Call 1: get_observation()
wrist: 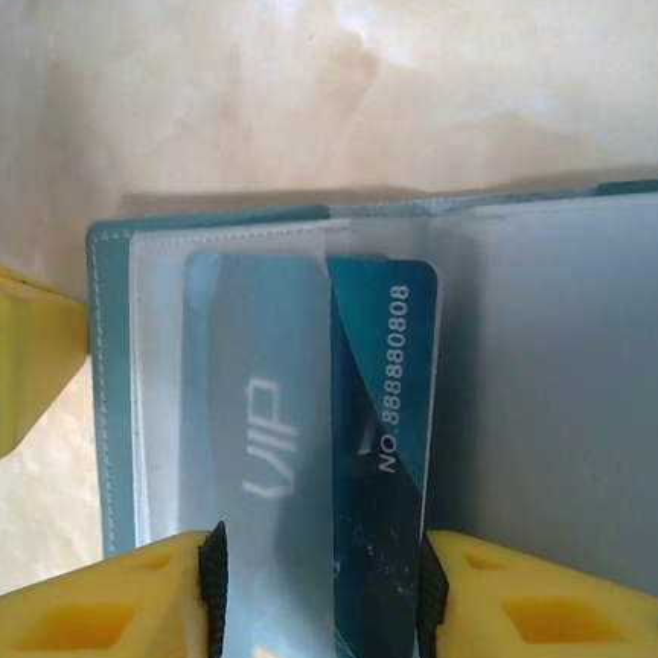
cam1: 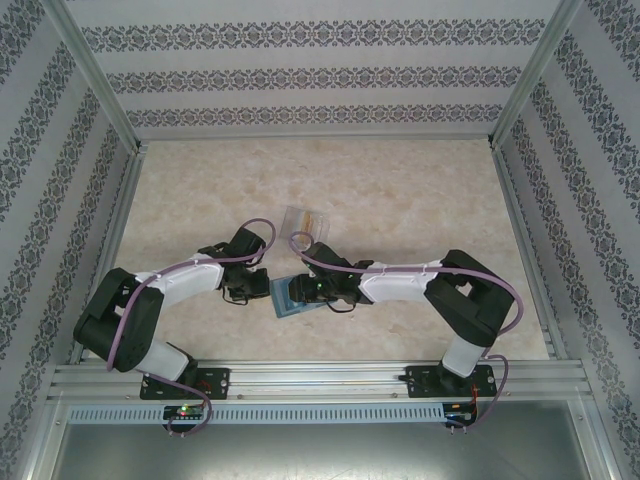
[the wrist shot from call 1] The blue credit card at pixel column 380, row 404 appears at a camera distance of 9cm.
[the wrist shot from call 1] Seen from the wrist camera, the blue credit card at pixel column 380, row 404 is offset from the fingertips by 1cm right.
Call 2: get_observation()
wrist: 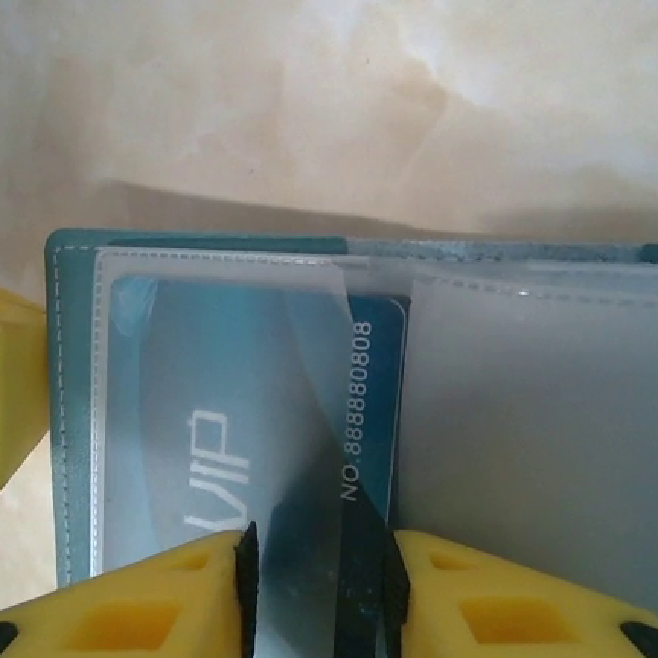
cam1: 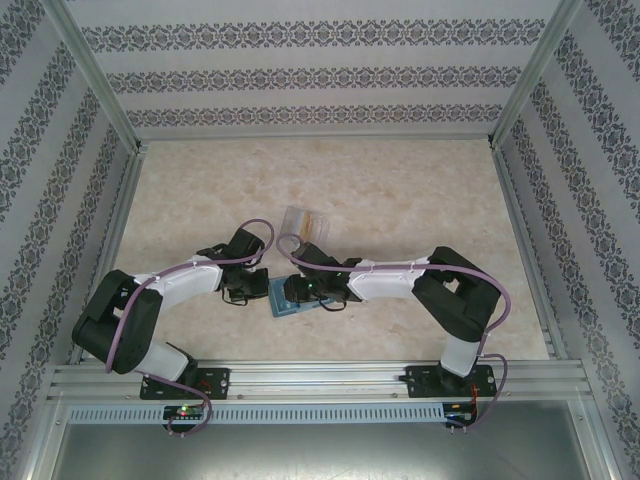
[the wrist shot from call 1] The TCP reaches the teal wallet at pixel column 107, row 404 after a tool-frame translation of 5cm left, 0cm up and 4cm forward.
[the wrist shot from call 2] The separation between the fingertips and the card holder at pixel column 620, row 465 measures 5cm.
